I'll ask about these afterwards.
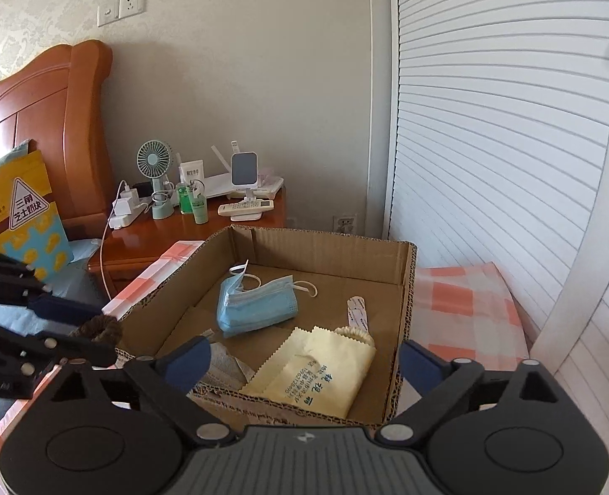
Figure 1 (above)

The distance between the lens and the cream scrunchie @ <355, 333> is 284 mm.
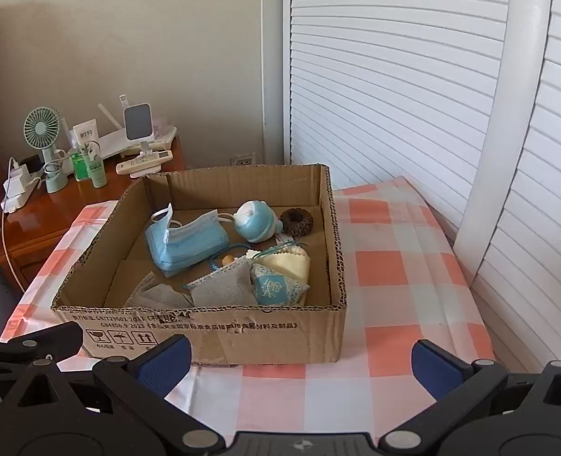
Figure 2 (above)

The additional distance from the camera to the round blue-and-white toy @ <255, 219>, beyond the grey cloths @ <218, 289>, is 65 mm.
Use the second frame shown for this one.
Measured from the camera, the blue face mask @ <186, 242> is 345 mm away.
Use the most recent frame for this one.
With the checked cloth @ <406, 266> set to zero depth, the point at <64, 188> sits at 339 mm.
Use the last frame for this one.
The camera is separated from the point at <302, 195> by 455 mm.
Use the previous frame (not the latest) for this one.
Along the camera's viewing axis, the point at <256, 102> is 842 mm out.
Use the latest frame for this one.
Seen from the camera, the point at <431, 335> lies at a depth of 289 mm.
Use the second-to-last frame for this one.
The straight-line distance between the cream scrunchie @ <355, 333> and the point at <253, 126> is 768 mm.
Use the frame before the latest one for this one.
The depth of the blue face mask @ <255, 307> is 303 mm.
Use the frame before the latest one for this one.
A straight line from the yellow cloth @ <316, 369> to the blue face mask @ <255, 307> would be 87 mm long.
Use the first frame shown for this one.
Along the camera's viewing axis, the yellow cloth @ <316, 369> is 264 mm out.
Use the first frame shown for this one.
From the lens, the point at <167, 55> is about 736 mm away.
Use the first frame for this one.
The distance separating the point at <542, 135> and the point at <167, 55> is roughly 933 mm.
